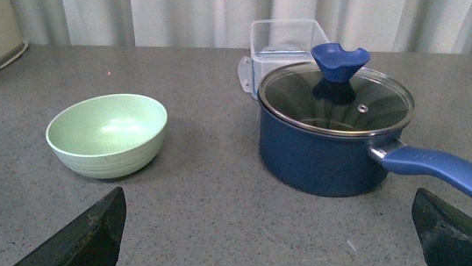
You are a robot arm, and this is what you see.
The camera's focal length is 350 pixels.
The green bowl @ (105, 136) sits 0.448 metres from the camera.
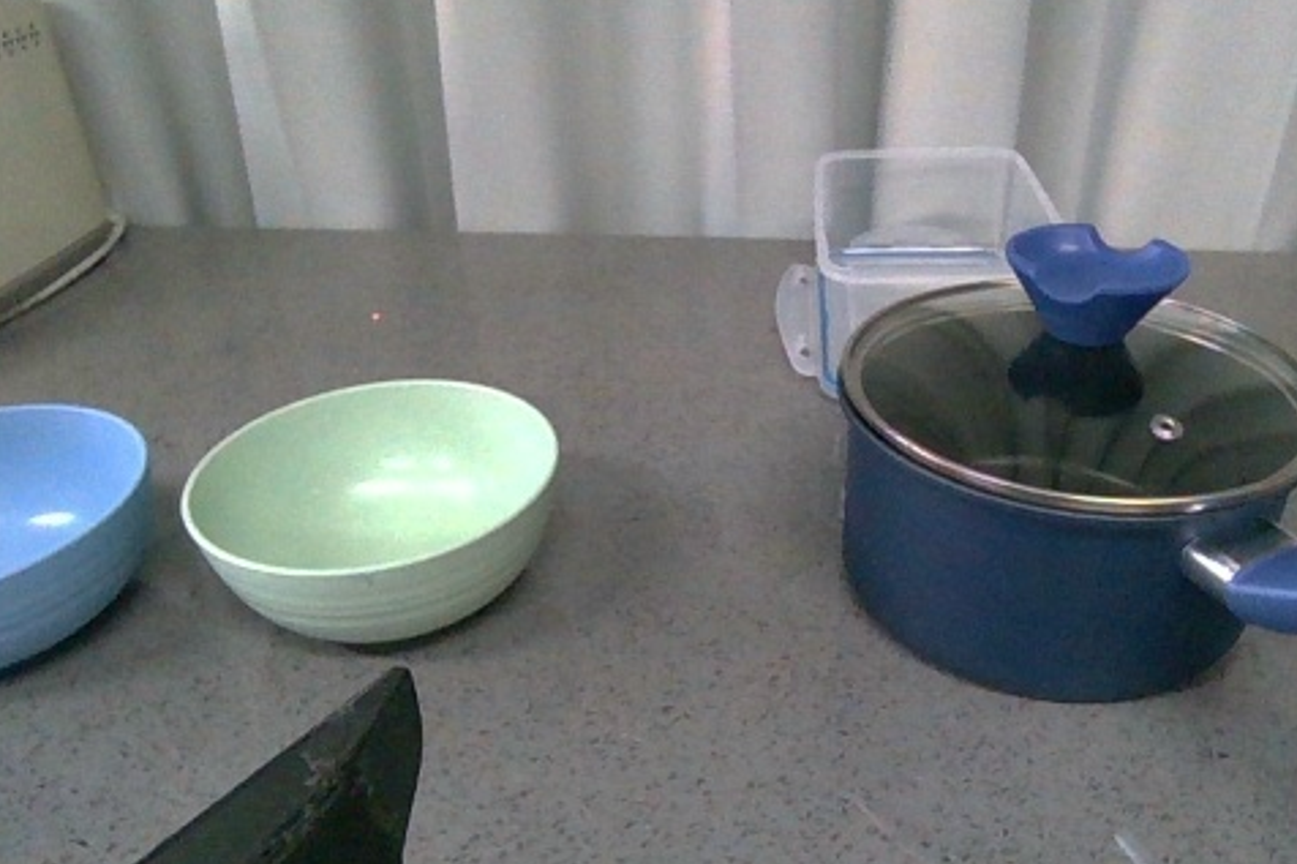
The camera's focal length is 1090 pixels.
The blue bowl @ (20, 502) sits 0.438 metres from the camera.
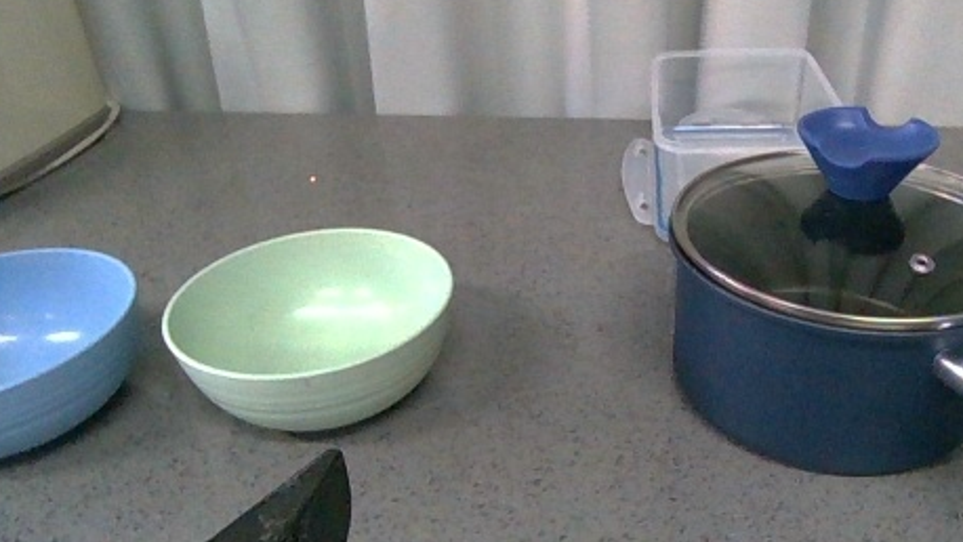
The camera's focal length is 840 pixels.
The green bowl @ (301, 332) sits 0.447 metres from the camera.
